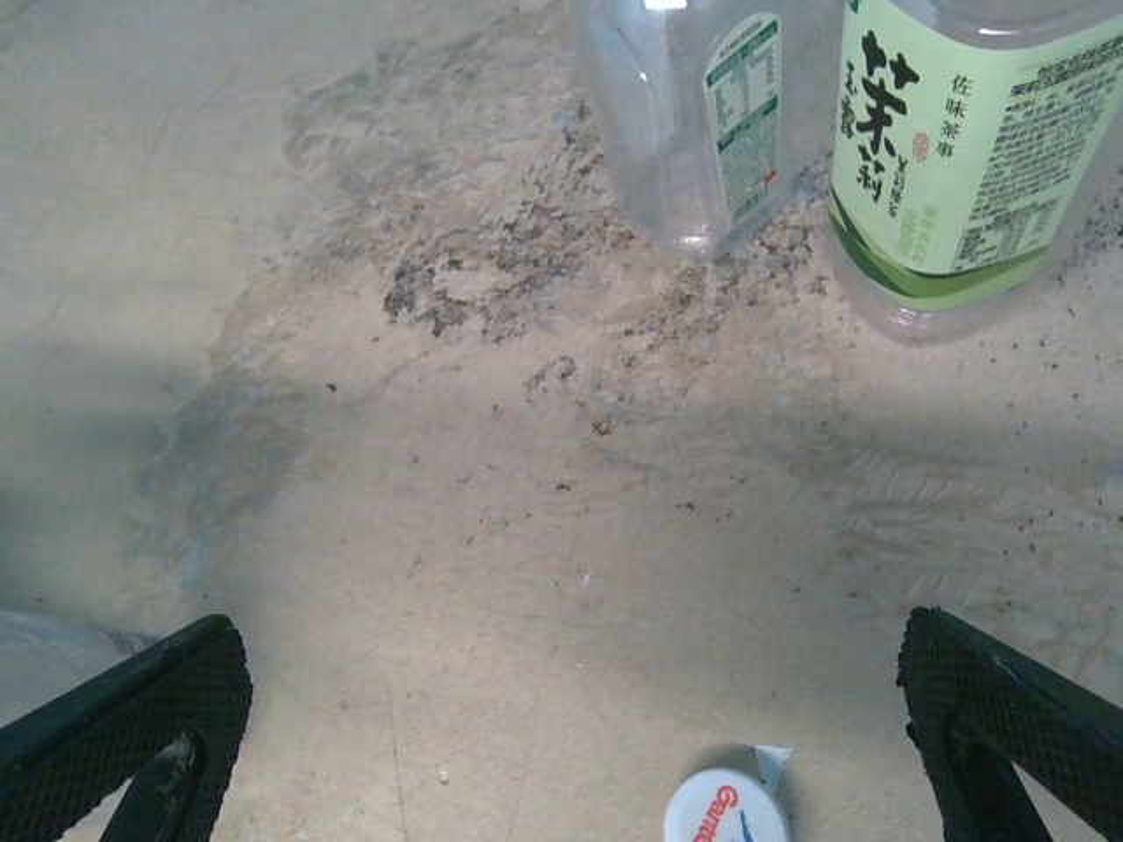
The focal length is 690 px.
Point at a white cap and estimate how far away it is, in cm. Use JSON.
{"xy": [723, 806], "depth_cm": 17.8}
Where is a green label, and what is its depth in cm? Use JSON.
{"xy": [965, 144], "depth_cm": 15.2}
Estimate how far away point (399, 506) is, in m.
0.26
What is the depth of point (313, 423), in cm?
28.9
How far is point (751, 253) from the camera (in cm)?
26.8
